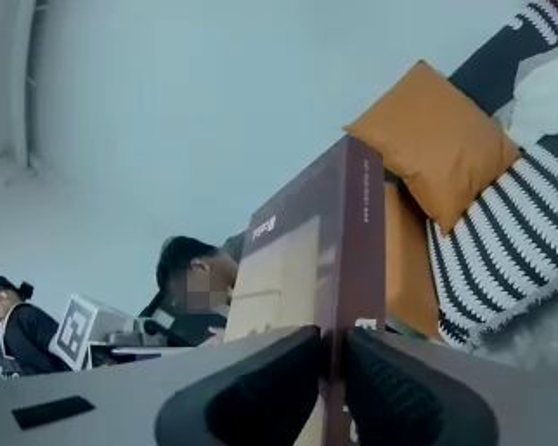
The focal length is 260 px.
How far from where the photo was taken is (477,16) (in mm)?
609

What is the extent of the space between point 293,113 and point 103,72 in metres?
1.174

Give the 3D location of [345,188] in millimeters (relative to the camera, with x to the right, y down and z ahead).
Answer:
(33, -17, 128)

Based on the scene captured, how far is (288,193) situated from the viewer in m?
0.164

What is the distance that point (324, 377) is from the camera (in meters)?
0.107

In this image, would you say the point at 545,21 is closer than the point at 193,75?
Yes

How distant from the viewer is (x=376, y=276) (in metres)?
0.117

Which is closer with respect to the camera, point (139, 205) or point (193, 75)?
point (193, 75)

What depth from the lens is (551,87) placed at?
0.485 m

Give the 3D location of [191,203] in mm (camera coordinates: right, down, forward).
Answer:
(-548, -113, 1639)

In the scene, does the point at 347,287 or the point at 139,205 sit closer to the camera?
the point at 347,287

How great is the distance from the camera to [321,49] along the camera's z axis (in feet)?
2.943

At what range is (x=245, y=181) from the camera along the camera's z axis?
140.3cm

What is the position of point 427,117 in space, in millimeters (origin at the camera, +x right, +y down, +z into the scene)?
(484, -352, 733)

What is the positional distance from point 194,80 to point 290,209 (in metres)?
1.262

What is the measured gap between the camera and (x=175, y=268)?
92.7 centimetres

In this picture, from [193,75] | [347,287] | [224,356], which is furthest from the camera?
[193,75]

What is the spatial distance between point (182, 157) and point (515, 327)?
5.691ft

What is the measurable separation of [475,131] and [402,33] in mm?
473

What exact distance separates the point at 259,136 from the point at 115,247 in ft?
5.684

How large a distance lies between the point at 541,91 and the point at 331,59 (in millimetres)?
783

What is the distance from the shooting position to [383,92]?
0.914 m

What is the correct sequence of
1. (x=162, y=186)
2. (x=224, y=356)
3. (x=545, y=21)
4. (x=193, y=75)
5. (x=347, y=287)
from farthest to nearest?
1. (x=162, y=186)
2. (x=193, y=75)
3. (x=545, y=21)
4. (x=347, y=287)
5. (x=224, y=356)
